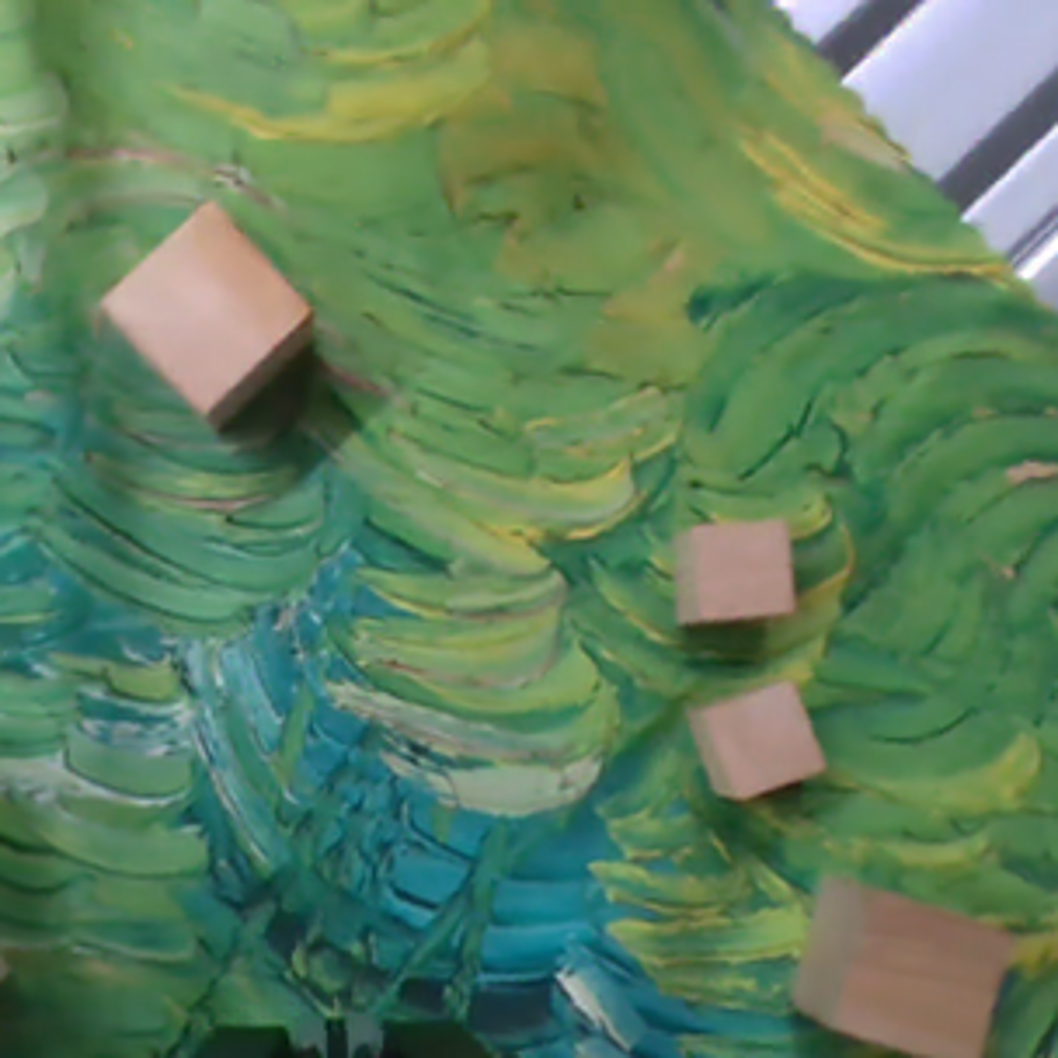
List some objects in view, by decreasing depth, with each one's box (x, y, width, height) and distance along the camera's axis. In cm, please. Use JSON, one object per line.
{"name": "wooden cube", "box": [675, 519, 122, 107], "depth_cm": 32.0}
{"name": "wooden cube", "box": [689, 682, 136, 118], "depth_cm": 32.0}
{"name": "wooden cube", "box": [101, 205, 212, 220], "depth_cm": 31.0}

